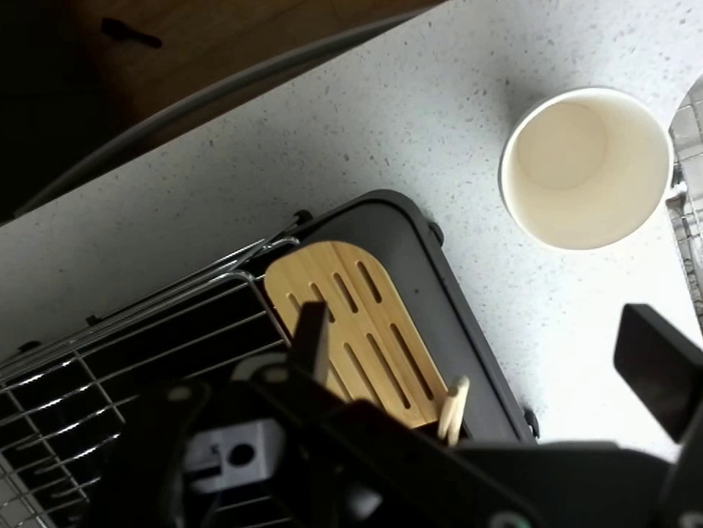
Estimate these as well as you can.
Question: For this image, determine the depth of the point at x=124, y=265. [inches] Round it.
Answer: approximately 21 inches

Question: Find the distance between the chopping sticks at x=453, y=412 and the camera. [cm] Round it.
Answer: approximately 27 centimetres

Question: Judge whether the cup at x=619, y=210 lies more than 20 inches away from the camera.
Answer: no

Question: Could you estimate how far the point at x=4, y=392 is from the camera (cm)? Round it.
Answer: approximately 48 centimetres

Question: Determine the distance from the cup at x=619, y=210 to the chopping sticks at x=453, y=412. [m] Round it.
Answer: approximately 0.16 metres

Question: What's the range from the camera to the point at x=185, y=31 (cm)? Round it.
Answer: approximately 136 centimetres

